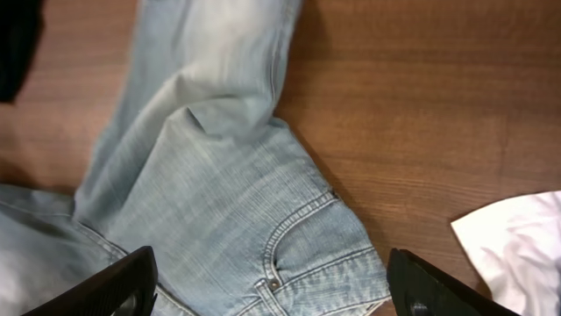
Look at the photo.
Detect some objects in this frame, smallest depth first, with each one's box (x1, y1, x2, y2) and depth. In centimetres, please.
- white cloth: [451, 191, 561, 316]; 23.4 cm
- blue denim jeans: [0, 0, 388, 316]; 30.7 cm

